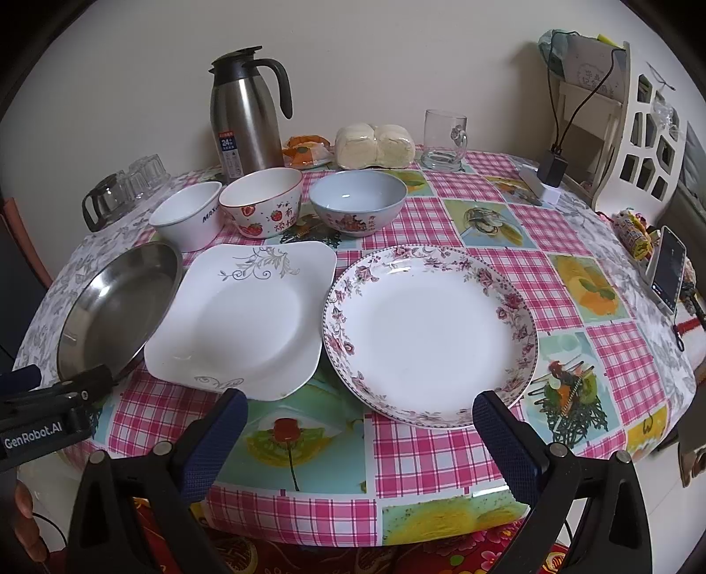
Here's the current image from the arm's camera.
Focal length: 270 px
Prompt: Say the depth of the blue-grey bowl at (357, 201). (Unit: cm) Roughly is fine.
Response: about 33 cm

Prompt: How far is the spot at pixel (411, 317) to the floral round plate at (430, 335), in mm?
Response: about 24 mm

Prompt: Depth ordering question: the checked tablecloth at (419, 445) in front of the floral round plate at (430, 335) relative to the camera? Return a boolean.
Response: true

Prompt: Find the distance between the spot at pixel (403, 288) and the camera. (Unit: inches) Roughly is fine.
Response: about 10 in

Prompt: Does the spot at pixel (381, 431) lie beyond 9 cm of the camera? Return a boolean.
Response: true

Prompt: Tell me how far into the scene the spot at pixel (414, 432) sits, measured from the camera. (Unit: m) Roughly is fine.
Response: about 0.18 m

